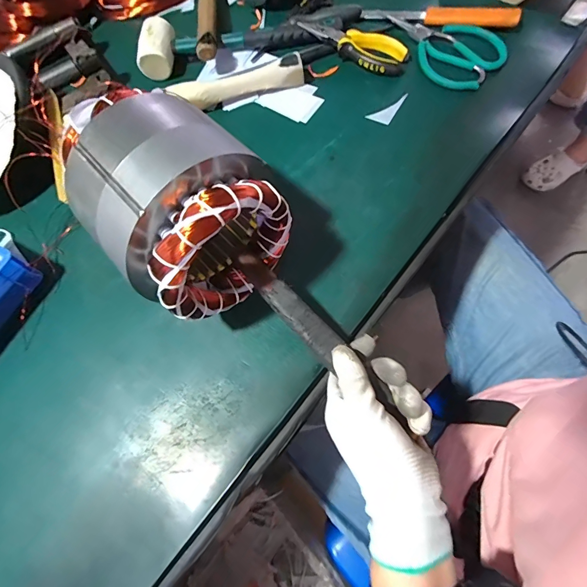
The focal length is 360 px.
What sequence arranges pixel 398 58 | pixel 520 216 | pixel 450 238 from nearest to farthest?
pixel 398 58 < pixel 450 238 < pixel 520 216

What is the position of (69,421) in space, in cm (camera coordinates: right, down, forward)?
(-21.9, 12.5, 35.3)

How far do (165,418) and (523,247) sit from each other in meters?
0.550

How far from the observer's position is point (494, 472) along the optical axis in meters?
0.330

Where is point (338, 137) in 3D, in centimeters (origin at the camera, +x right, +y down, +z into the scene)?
(5.6, -19.3, 44.9)

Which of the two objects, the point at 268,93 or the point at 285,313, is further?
the point at 268,93

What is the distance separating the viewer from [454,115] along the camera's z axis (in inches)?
17.53

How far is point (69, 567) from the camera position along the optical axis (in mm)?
306

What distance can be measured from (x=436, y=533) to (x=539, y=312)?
358mm

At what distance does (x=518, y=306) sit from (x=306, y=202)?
0.335 meters

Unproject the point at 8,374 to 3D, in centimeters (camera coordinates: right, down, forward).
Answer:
(-30.0, 8.5, 38.0)

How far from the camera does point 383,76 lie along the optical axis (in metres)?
0.477

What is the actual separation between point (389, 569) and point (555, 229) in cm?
130.8

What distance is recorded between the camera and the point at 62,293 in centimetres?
41.4

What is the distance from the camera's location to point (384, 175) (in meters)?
0.425

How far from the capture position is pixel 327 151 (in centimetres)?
44.4

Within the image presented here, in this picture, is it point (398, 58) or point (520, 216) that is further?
point (520, 216)

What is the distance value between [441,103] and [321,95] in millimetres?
153

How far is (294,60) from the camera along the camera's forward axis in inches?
18.35

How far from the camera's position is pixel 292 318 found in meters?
0.327

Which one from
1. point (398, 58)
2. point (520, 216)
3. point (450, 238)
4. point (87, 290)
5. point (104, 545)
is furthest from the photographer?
point (520, 216)

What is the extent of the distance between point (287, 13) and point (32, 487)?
69.5cm

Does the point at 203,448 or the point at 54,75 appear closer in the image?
the point at 203,448
